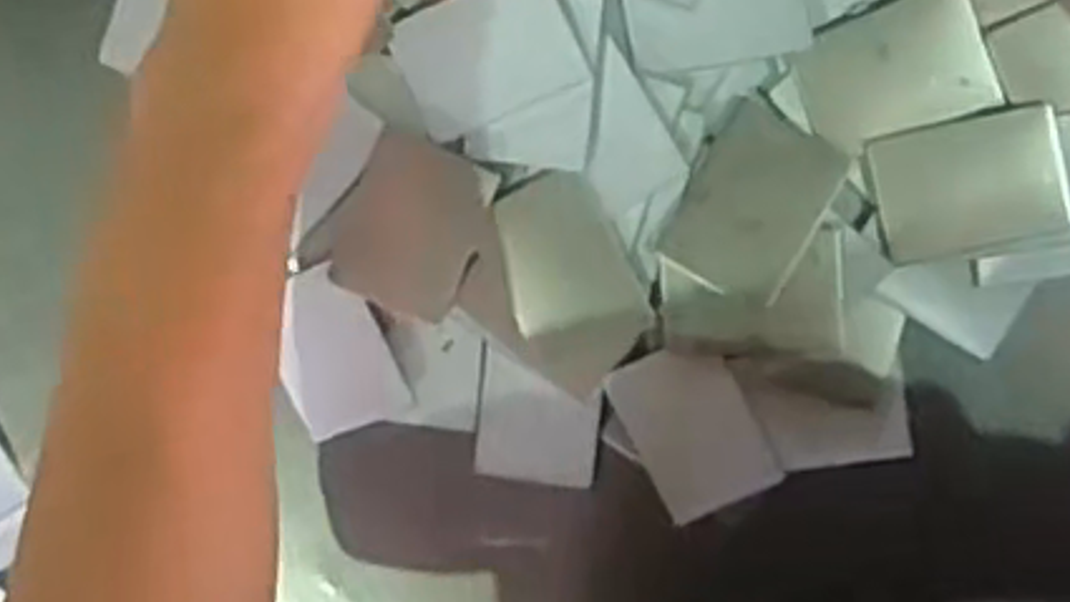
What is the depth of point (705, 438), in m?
0.389
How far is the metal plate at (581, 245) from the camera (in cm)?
38.4
